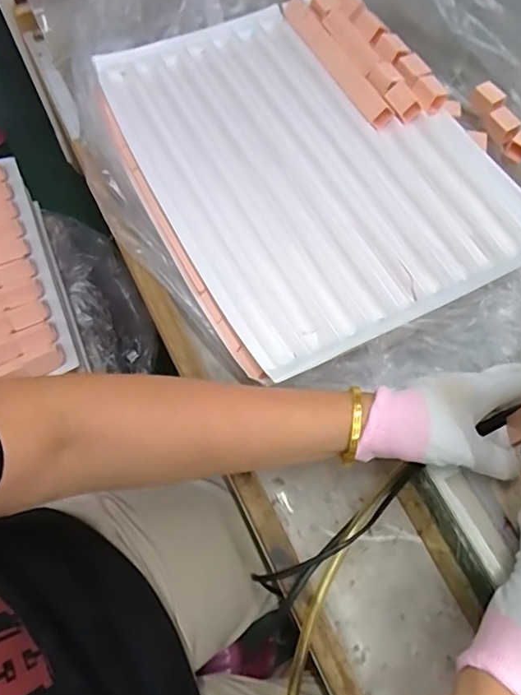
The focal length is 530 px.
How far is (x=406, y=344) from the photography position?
1.509 feet

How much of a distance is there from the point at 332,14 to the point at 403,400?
1.472ft

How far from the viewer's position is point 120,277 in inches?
31.84

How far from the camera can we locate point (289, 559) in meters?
0.399

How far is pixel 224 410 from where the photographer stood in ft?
1.174

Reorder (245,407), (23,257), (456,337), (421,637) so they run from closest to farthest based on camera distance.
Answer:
1. (245,407)
2. (421,637)
3. (456,337)
4. (23,257)

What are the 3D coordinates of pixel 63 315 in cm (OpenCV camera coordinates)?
(-21.9, -3.6, 59.7)

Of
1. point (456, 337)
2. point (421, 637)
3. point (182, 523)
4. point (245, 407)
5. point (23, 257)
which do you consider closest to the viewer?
point (245, 407)

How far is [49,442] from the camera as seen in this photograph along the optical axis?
0.315 m

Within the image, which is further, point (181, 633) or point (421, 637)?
point (181, 633)

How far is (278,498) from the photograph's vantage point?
437mm

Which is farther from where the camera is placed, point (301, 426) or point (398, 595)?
point (398, 595)

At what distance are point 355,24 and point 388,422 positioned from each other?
0.456m

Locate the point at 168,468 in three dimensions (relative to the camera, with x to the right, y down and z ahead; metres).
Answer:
(-0.063, 0.083, 0.368)

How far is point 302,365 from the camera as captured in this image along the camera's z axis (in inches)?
16.15

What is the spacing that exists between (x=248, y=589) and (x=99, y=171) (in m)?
0.427

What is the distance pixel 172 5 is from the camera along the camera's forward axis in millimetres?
577

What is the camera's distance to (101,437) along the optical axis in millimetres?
340

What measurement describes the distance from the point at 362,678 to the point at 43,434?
0.286 meters

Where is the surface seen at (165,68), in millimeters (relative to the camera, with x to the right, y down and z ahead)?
(-99, -290, 554)

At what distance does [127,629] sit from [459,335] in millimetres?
341

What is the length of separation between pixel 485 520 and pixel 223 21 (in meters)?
0.567

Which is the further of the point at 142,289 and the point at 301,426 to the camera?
the point at 142,289
